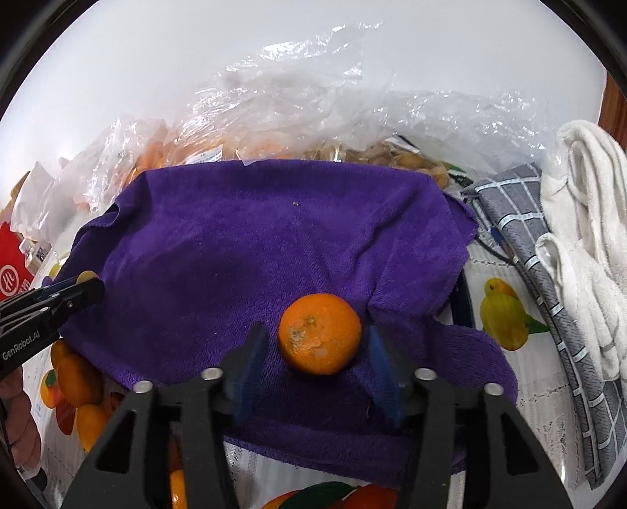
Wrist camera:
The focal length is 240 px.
Prompt: How much distance separates the camera from the small orange mandarin near (319,333)?
1. 437 mm 2. 213 mm 3. 104 mm
Response: 3

Prompt: How much distance separates the camera from the point at (201,90)?
1. 385 mm 2. 233 mm 3. 636 mm 4. 1052 mm
Response: 2

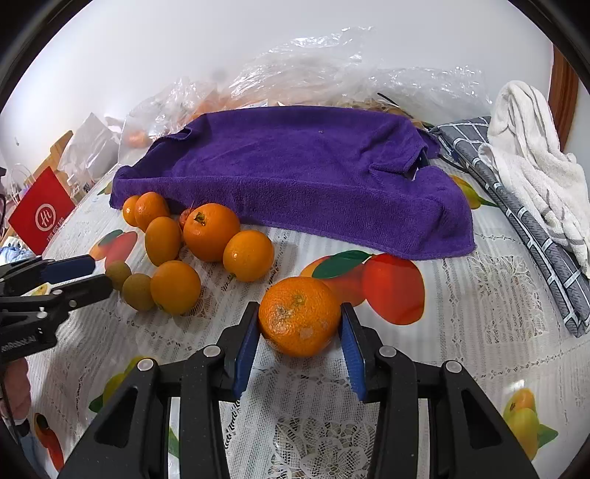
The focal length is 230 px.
Prompt: How much distance separates the camera from the point at (308,136)?
1. 134 mm 2. 65 mm 3. 32 mm 4. 272 mm
Response: 4

Prompt: How much distance separates the camera from the blemished round orange near (299,316)?
1. 98 mm 2. 191 mm
Response: 1

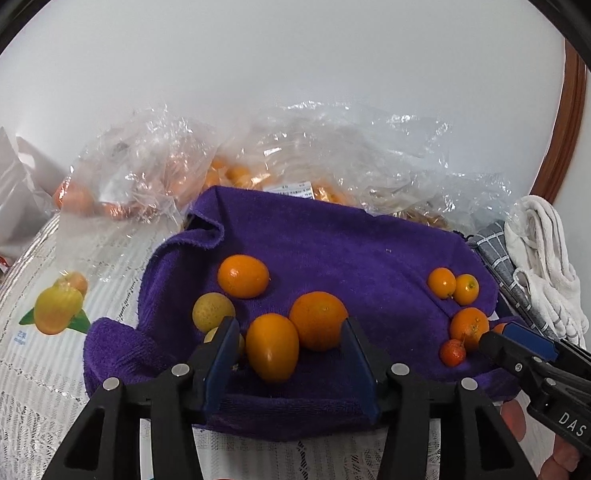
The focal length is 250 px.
Prompt: How much distance separates the camera from the purple towel near (334,242)?
1. 149 mm 2. 441 mm 3. 256 mm 4. 86 mm
Response: 3

Prompt: How much distance separates the camera from the round orange near (319,320)?
1. 86 mm 2. 141 mm
Response: 2

